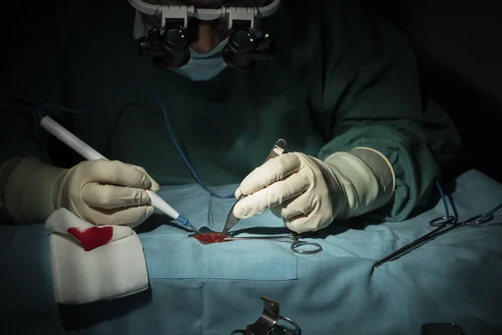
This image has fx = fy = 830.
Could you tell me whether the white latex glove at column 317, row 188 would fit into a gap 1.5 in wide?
no

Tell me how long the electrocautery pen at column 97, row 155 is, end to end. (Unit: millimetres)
265 mm

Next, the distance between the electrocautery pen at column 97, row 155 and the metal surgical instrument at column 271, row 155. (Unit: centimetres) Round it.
23 cm

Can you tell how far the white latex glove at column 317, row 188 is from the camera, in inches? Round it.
42 in

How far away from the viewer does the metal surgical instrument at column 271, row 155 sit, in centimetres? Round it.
108 cm

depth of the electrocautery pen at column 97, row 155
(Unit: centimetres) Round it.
111 cm

